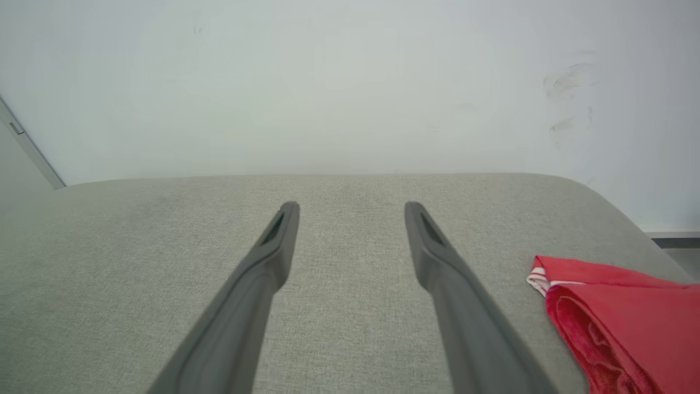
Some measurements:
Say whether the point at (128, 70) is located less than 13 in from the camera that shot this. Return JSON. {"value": false}
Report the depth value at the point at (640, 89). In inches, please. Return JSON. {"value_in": 20.1}
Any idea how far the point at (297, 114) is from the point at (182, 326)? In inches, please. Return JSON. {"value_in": 19.0}
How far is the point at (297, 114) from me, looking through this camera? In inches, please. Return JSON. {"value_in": 24.3}
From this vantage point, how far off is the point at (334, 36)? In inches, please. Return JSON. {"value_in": 20.6}
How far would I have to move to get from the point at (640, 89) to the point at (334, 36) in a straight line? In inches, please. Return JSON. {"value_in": 24.9}
